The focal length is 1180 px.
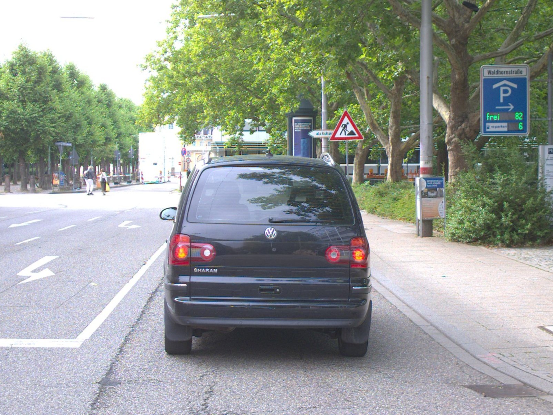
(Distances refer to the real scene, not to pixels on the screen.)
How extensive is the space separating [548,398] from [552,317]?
4.21 meters

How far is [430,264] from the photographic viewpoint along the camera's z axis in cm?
1955

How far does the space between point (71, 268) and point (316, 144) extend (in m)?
42.4

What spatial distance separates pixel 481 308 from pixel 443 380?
4.40 meters

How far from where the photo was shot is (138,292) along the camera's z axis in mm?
15382

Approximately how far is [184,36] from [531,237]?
41.3 meters

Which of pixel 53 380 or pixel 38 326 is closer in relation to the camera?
pixel 53 380

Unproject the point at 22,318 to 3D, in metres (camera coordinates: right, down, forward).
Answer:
(-2.72, 1.18, 12.63)

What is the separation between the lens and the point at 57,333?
38.2ft

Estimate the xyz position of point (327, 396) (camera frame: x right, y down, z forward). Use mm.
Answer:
(376, 1375, 8712)

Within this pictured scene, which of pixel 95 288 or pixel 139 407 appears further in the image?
pixel 95 288

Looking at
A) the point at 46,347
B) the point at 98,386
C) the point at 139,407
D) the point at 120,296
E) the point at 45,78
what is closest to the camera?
the point at 139,407

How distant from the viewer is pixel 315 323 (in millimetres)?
9075

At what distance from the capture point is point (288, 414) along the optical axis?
8.07 metres

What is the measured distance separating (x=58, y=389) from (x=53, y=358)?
1.50m

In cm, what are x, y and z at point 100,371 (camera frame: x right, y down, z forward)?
(-141, 130, 944)

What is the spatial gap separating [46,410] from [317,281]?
2304 mm

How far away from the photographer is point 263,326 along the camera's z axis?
9061 mm

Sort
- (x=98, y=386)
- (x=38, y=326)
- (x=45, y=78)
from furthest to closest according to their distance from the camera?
(x=45, y=78) → (x=38, y=326) → (x=98, y=386)

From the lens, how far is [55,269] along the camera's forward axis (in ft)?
59.7

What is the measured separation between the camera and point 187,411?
8.13m

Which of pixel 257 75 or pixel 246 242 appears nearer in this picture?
pixel 246 242

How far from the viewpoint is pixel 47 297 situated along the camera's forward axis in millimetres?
14609
